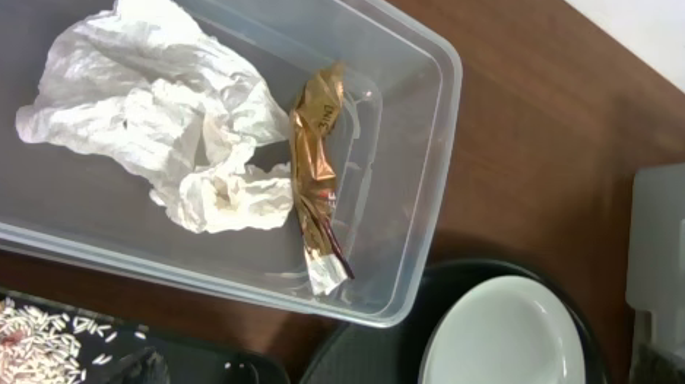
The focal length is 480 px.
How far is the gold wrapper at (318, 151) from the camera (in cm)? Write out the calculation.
Actual size ≈ 15.0 cm
Endpoints: (315, 76), (325, 292)
Size in pixels = √((325 − 315)² + (292 − 76)²) = 216 px
Distance = focal length × actual size / size in pixels = 480 × 15.0 / 216 = 33.3 cm
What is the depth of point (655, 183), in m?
0.553
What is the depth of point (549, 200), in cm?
49.5
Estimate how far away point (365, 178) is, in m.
0.373
